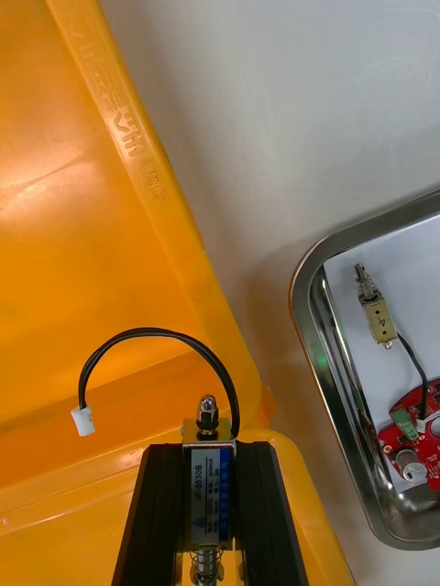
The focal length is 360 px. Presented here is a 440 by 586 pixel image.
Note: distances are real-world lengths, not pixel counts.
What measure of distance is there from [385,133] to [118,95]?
0.151 m

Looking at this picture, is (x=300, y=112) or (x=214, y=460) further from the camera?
(x=300, y=112)

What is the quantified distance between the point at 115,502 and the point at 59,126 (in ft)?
0.895

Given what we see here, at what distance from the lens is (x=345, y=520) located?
0.293 metres

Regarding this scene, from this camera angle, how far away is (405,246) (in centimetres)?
22.1

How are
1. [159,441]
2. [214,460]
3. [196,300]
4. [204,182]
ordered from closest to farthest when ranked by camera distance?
1. [214,460]
2. [196,300]
3. [159,441]
4. [204,182]

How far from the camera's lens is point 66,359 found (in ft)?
0.794

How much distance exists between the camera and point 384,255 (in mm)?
223

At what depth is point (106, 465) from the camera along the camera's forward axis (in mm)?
189

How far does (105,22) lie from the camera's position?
0.427 feet

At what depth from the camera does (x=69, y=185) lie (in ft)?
0.682

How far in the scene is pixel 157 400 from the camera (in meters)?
0.211

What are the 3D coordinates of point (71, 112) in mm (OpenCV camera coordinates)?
(-76, -94, 196)

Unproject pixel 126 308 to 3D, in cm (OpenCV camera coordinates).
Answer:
(-5.5, 1.5, 23.2)

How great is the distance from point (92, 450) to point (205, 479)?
124 millimetres

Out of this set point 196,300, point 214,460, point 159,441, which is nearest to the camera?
point 214,460

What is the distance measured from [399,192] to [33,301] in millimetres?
236

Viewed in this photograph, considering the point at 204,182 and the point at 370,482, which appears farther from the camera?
the point at 370,482

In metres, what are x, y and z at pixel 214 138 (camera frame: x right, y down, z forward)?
(0.002, -0.082, 0.202)

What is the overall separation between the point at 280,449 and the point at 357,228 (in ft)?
0.401

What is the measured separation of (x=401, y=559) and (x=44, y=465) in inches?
12.34

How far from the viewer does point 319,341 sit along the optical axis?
210mm

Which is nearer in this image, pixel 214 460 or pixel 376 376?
pixel 214 460
